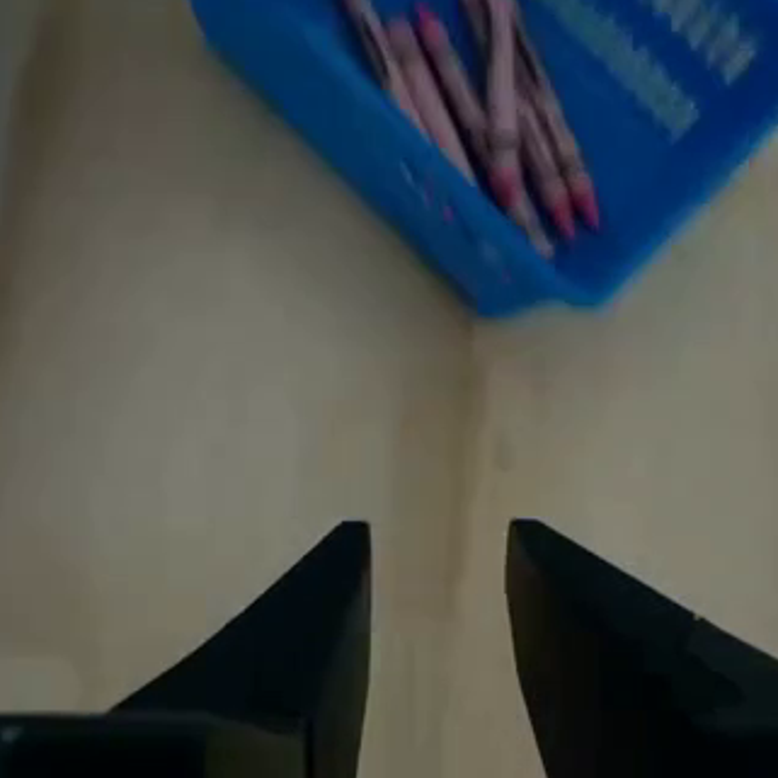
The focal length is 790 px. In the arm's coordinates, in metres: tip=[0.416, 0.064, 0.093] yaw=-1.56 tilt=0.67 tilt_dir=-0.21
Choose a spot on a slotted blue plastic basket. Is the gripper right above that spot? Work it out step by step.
Slotted blue plastic basket: at (687, 54)
Where the gripper would land: (343, 594)
Error right in the image: about 0.094 m
Error up in the image: about 0.150 m
Image right, in the arm's axes = (cos(yaw), sin(yaw)) = (cos(-1.56), sin(-1.56)) = (0.011, -1.000)
Image up, in the arm's axes = (-sin(yaw), cos(yaw)) = (1.000, 0.011)
Move = error right * image right + error up * image up = 0.094 * (0.011, -1.000) + 0.150 * (1.000, 0.011) = (0.151, -0.092) m
Target = tip + move = (0.416, 0.064) + (0.151, -0.092) = (0.567, -0.028) m
Distance to move = sqrt(0.151^2 + (-0.092)^2) = 0.177 m
Lined up (within 0.02 m)? 0.177 >= 0.02, so no
